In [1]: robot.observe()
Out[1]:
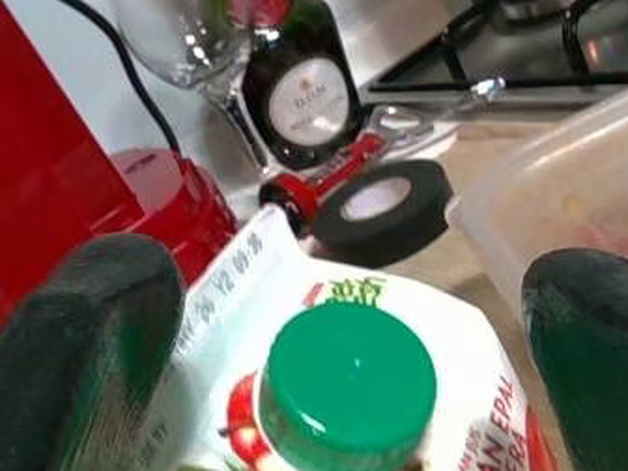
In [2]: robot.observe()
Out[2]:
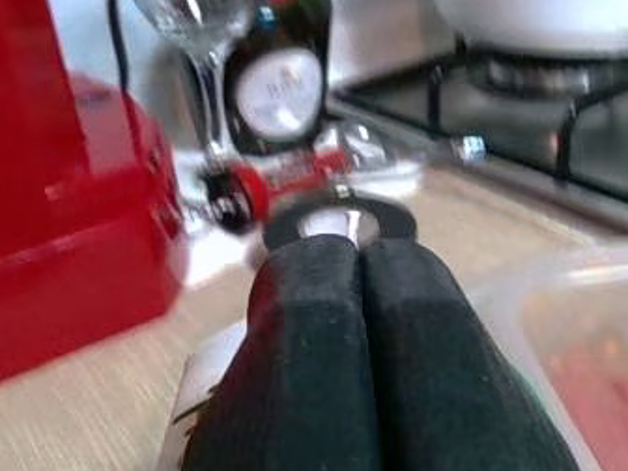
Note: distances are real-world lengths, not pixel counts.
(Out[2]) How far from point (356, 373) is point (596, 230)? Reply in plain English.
Around 32.3 cm.
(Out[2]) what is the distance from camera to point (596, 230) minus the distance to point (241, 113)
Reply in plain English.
-8.7 cm, approximately.
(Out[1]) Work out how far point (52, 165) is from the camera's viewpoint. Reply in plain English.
Point (52, 165) sits about 33.8 cm away.
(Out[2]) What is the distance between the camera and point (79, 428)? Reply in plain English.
Looks like 26.8 cm.
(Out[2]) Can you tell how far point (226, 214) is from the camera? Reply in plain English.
I'd say 38.3 cm.
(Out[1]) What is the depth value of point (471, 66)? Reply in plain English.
About 50.3 cm from the camera.
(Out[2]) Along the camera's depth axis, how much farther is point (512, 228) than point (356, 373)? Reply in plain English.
Point (512, 228) is farther by 30.1 cm.
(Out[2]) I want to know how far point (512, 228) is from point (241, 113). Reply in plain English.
Roughly 17.5 cm.
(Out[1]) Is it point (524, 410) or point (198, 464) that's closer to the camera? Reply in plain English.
The nearer one is point (198, 464).
